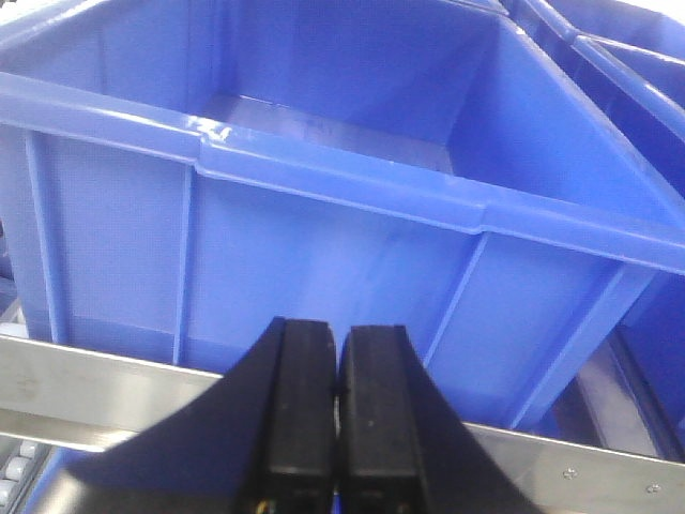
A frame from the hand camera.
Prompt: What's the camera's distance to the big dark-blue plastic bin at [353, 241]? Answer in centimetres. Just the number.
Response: 25.7

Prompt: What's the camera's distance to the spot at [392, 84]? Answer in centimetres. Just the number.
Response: 66.1

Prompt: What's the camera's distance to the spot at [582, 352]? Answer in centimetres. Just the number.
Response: 30.5

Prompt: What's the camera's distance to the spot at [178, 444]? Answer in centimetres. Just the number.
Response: 7.1

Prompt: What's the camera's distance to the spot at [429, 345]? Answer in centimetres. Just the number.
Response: 29.9

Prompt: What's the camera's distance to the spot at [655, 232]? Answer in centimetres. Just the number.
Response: 24.1

